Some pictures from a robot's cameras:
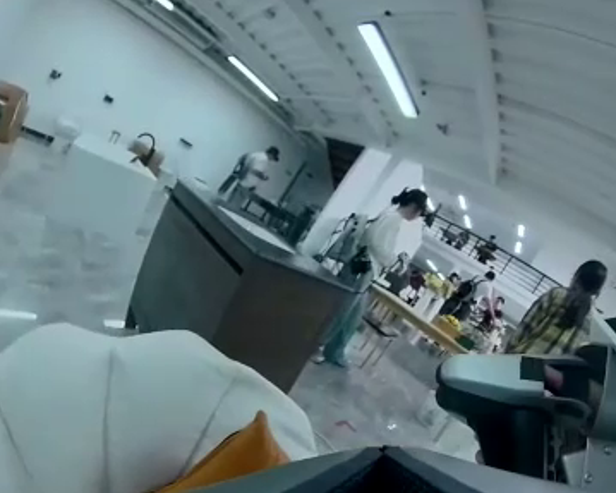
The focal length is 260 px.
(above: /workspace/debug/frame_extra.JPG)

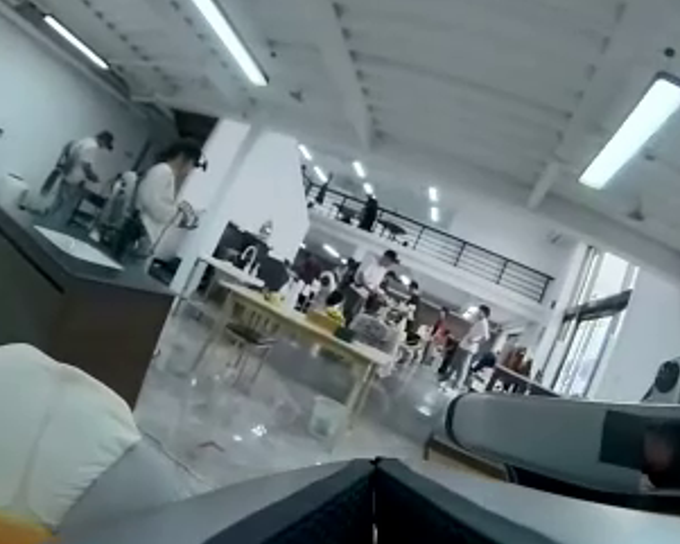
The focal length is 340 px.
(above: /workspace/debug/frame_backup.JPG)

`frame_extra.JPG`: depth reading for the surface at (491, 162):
2.64 m
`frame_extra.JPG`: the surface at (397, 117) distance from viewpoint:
3.75 m
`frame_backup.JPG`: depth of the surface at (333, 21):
2.34 m
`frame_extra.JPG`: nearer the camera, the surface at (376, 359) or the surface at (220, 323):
the surface at (220, 323)
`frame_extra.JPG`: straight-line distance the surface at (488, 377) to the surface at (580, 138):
2.88 m
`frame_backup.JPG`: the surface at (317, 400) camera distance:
2.52 m
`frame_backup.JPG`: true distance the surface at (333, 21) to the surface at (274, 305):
2.27 m
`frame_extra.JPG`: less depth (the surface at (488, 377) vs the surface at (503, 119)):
the surface at (488, 377)
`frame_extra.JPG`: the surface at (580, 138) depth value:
1.54 m
